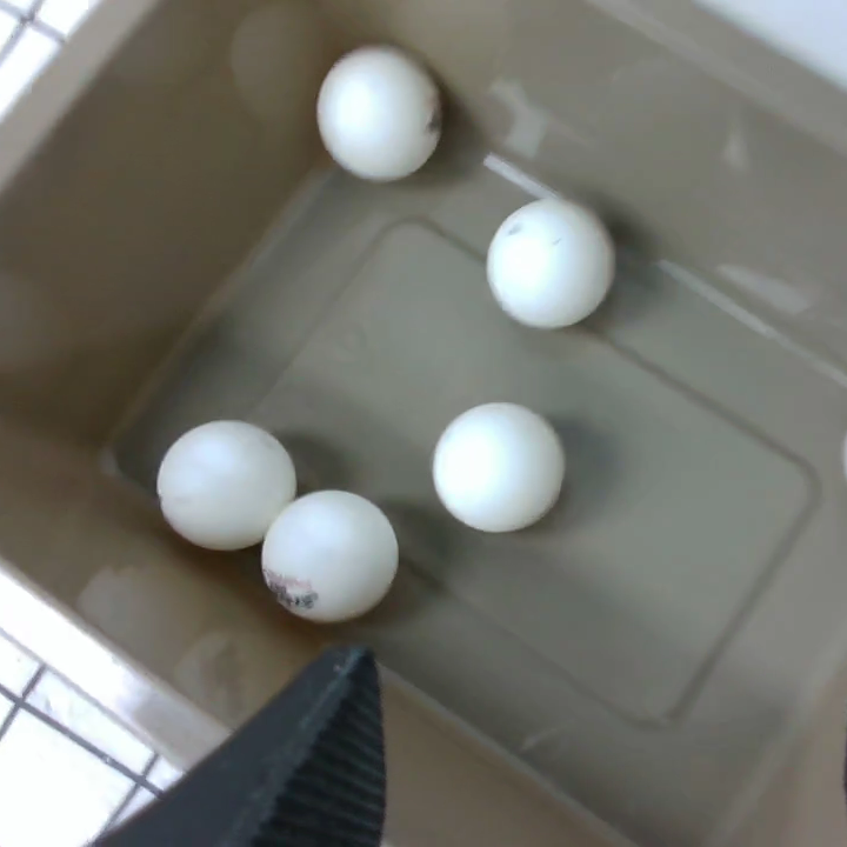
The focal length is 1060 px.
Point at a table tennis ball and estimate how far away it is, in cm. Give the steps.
Pixel: (226, 478)
Opposite edges: (183, 537), (263, 430)
Size in the image = √((263 − 183)² + (537 − 430)²) = 134 px
Physical size ≈ 3.5 cm
Depth = focal length × physical size ÷ size in the image = 1060 × 3.5 ÷ 134 = 27.7 cm
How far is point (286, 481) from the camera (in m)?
0.29
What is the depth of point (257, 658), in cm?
26.6
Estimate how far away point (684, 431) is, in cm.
31.4
